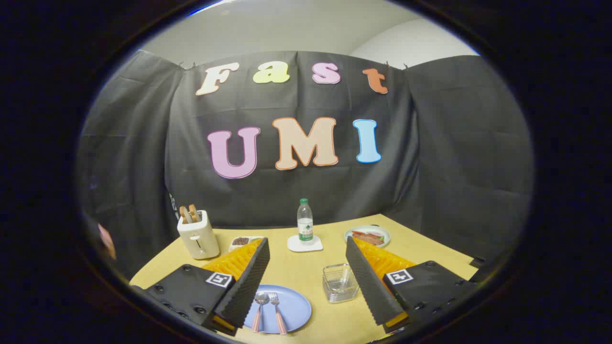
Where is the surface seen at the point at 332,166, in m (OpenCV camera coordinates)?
(0.127, -0.074, 0.839)

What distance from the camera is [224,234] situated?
653 millimetres

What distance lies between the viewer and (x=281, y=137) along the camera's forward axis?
78.2 centimetres

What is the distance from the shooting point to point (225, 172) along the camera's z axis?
764mm

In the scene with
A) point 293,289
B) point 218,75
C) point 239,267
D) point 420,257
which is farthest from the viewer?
point 218,75

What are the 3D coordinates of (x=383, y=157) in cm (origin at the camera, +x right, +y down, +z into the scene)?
(45.3, -14.6, 86.3)

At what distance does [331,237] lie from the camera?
633 mm

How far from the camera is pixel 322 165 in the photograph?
0.830m

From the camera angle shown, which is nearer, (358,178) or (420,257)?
(420,257)

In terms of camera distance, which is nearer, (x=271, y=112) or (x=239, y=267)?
(x=239, y=267)

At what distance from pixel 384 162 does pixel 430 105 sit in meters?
0.572

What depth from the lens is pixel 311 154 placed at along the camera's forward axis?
813 millimetres

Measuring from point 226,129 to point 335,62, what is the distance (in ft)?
2.820

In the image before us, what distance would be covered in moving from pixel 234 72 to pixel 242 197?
35.77 inches

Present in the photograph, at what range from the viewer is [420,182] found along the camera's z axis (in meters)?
0.872

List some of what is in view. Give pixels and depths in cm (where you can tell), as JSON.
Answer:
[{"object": "blue plate", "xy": [296, 310]}, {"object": "coaster", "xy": [299, 246], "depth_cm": 56.4}, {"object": "holder", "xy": [340, 283], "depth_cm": 31.7}, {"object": "toaster", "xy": [198, 234], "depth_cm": 40.7}, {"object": "table", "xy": [306, 272], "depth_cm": 40.8}, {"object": "spoon", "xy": [261, 300]}]

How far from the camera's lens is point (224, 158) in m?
0.754

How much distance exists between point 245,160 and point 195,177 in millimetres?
338
